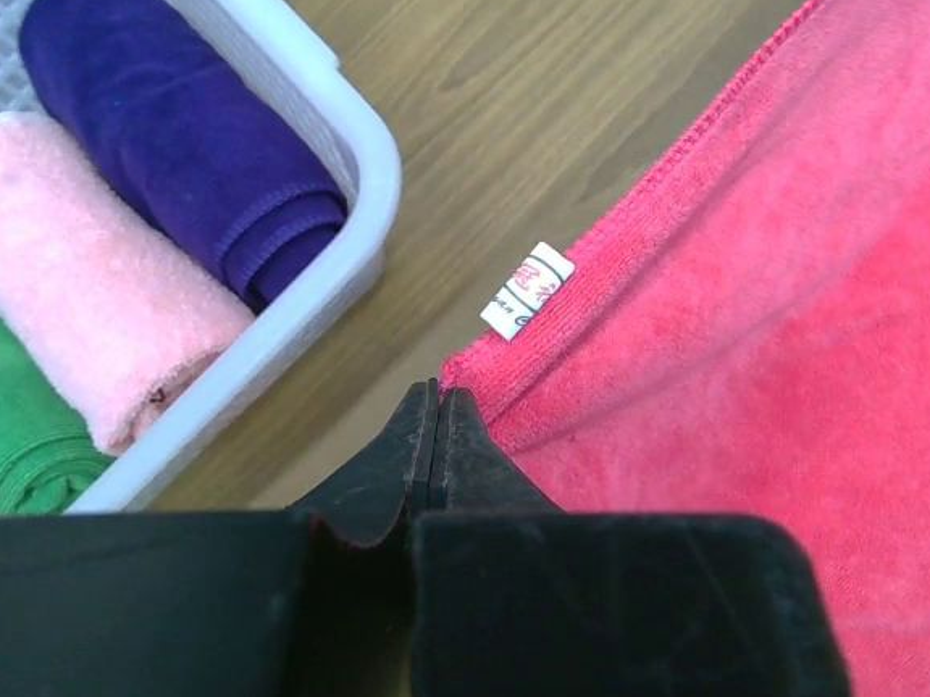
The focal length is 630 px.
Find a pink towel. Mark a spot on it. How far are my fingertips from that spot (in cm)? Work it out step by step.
Where the fingertips would meet: at (443, 397), depth ≈ 14.9 cm
Pink towel: at (110, 307), depth ≈ 24.6 cm
Forward = object depth − fingertip depth = 24.6 − 14.9 = 9.7 cm
Right of the fingertips ≈ -13.5 cm
Down from the fingertips ≈ -2.5 cm
Straight-line distance = √(forward² + right² + down²) = √(9.7² + (-13.5)² + (-2.5)²) = 16.8 cm
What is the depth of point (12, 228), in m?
0.263
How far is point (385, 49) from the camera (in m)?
0.331
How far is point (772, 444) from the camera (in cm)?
25.6
